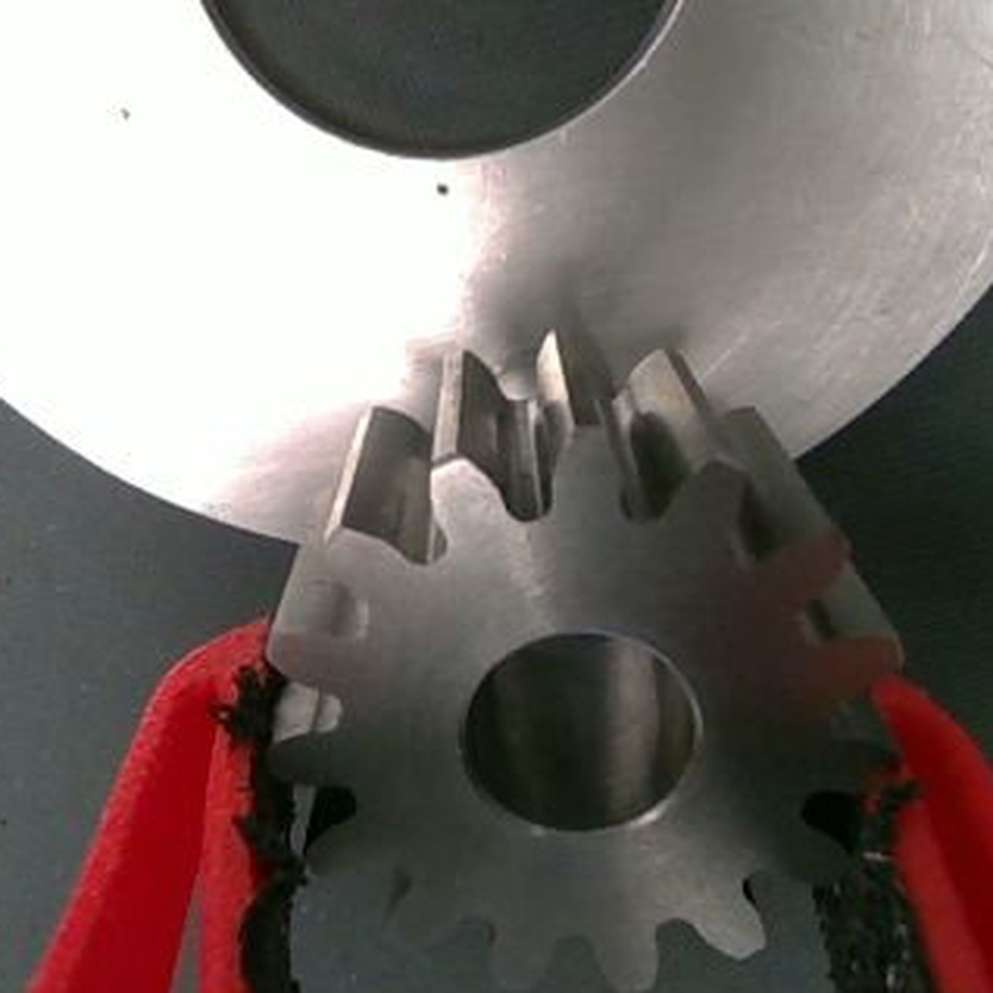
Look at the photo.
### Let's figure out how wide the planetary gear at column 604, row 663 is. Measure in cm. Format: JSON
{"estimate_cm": 3.9}

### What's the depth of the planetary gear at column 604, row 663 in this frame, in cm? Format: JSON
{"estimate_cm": 8.5}

